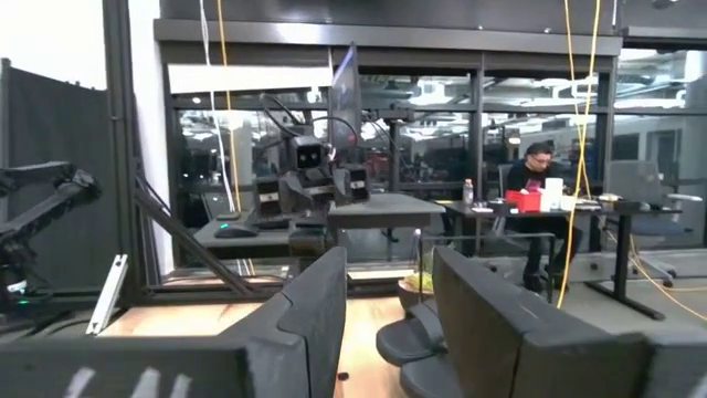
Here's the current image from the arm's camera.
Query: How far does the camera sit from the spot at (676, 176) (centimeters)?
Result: 394.6
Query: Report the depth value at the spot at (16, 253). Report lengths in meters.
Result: 0.702
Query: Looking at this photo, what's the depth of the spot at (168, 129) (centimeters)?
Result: 317.4
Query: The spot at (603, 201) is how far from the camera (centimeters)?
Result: 281.1
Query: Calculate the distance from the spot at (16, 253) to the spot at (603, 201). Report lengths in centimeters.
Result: 336.3
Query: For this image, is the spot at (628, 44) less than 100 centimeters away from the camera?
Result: No
